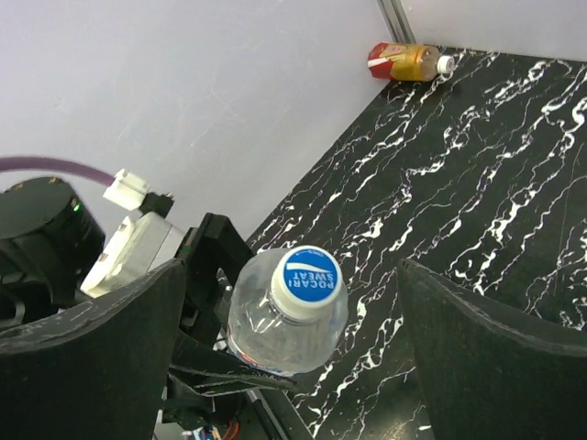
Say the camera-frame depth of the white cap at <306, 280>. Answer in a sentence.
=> From where the picture was taken, the white cap at <306, 280> is about 161 mm away.
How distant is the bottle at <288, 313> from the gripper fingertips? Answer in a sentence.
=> Distance from the claw tips to the bottle at <288, 313> is estimated at 28 mm.
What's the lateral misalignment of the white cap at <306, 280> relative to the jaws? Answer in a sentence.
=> The left-right offset of the white cap at <306, 280> with respect to the end effector is 6 mm right.
